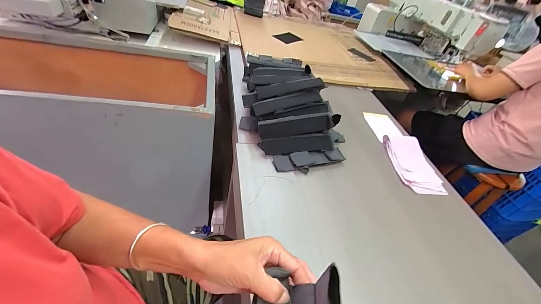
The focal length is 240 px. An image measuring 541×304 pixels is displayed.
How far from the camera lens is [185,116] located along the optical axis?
67.4 cm

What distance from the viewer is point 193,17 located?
3.774 feet

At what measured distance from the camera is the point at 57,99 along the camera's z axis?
599 millimetres

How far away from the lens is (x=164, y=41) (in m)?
1.147

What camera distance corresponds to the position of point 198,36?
3.524 ft

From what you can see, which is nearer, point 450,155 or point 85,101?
point 85,101

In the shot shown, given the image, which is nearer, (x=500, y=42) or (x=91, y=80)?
(x=91, y=80)

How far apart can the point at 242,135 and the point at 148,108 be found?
0.270m

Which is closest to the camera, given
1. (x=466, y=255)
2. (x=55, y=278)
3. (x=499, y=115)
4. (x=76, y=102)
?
(x=55, y=278)

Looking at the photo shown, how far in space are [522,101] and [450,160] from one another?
33.2 centimetres

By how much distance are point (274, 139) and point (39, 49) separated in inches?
37.45

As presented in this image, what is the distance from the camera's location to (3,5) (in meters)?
0.662

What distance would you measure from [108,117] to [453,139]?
1365 millimetres

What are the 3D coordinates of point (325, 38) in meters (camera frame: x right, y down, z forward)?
(0.332, -0.690, 1.443)

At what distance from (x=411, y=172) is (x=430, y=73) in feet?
3.273

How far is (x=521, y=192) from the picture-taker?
3.868 ft

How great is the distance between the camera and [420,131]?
1223mm

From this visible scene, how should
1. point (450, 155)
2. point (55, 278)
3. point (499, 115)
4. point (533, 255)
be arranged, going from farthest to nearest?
point (533, 255)
point (450, 155)
point (499, 115)
point (55, 278)

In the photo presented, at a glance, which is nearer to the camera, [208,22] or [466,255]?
[466,255]

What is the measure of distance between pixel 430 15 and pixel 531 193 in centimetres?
105.7

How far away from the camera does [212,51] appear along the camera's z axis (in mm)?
1101

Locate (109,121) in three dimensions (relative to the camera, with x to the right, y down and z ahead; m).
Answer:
(-0.441, -0.083, 0.650)

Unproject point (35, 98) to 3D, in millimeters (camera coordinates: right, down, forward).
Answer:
(-579, -132, 585)
